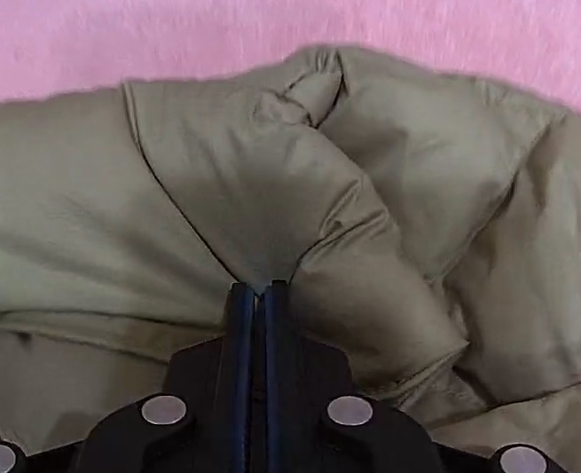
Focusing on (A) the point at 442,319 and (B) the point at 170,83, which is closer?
(A) the point at 442,319

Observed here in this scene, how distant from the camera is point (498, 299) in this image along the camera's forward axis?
0.101 m

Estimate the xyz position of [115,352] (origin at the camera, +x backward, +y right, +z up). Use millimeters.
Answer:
(-114, -38, -26)

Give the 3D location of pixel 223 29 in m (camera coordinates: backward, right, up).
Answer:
(-0.166, -0.021, 0.066)

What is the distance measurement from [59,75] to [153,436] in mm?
145

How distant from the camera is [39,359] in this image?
11.6 centimetres

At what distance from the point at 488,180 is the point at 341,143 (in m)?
0.032

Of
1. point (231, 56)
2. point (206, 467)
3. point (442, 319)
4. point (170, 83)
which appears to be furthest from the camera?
point (231, 56)

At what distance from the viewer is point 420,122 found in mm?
109

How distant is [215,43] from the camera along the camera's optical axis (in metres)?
0.164

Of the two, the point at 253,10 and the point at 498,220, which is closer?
the point at 498,220

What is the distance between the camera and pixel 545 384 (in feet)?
0.315

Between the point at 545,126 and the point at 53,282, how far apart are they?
0.117 m

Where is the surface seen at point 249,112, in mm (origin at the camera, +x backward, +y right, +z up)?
(-111, -8, 26)

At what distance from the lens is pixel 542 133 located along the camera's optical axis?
113mm

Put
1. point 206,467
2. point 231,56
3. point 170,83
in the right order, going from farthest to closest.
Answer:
point 231,56 → point 170,83 → point 206,467

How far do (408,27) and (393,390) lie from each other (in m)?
0.109

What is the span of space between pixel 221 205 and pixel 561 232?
0.069 metres

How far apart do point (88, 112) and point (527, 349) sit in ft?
0.363

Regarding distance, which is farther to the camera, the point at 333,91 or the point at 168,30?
the point at 168,30

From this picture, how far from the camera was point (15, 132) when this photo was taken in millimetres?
125

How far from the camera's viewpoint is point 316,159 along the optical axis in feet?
0.341

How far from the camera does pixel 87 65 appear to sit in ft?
0.561
